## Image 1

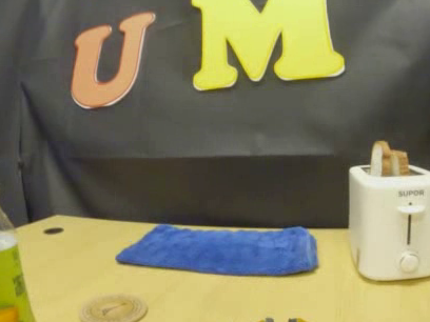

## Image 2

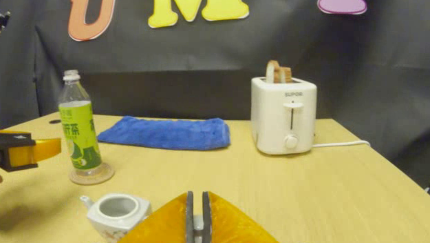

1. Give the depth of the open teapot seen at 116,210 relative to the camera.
206 millimetres
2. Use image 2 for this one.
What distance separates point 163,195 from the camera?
320 millimetres
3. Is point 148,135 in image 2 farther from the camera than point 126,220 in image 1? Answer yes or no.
no
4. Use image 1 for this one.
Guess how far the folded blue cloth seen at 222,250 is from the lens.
570 millimetres
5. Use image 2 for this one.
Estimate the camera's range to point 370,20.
455 millimetres
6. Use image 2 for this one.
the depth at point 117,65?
740 millimetres
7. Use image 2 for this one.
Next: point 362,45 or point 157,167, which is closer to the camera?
point 157,167
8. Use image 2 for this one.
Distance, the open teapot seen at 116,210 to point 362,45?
710 millimetres
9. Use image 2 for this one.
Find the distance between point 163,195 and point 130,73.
576 millimetres
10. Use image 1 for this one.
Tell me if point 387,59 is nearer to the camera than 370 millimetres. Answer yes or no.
no
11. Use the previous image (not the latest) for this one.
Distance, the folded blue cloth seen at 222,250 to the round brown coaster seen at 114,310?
242 millimetres
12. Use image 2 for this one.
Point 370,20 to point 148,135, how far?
739 millimetres
